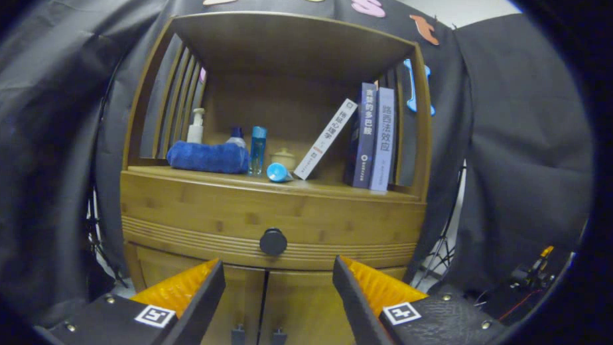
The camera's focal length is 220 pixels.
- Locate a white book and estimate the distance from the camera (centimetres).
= x=326, y=139, 51.2 centimetres
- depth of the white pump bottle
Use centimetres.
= 54.0
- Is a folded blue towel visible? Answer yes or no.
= yes
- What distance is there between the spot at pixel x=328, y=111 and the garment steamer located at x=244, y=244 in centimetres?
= not in this picture
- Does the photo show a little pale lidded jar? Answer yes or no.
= yes
